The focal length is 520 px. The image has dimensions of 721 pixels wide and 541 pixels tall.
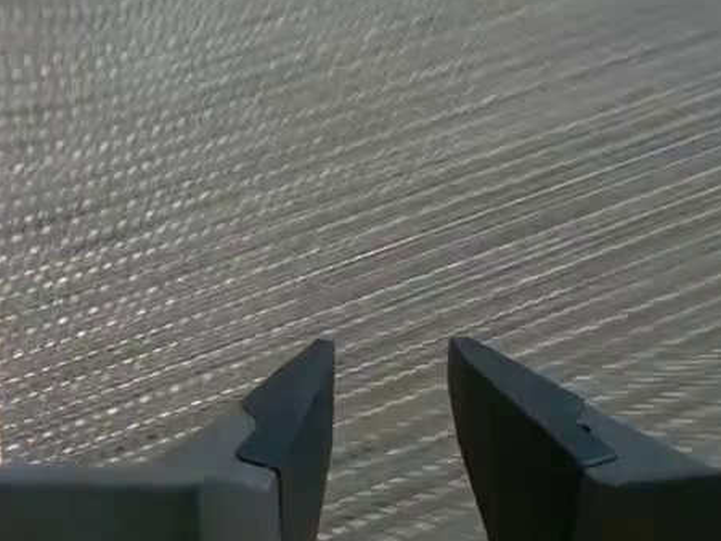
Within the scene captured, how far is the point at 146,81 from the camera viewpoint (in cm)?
20.9

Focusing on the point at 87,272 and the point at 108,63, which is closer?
the point at 87,272

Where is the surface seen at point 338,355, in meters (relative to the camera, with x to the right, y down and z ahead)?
(-0.007, 0.027, 0.166)

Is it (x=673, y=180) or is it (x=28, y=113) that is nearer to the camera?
(x=673, y=180)

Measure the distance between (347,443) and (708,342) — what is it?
11.7cm

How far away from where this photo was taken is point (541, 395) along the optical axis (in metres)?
0.078

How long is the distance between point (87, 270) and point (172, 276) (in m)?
0.031

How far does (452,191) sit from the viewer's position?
0.608ft

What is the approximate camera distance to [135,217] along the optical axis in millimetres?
187

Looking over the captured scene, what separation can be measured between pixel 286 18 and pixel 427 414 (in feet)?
0.555

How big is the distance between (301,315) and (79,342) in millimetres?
75

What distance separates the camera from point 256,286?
175 millimetres

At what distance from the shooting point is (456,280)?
17.4 cm

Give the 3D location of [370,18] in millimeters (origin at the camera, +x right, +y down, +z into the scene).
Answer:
(4, -105, 216)

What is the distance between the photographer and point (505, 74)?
0.203m

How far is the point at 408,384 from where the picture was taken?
16.2 centimetres

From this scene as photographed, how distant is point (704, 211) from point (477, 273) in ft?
0.268

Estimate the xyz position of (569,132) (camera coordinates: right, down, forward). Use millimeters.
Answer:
(77, -51, 192)

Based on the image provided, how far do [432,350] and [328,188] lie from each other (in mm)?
69

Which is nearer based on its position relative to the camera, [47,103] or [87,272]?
[87,272]

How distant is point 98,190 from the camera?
0.191m
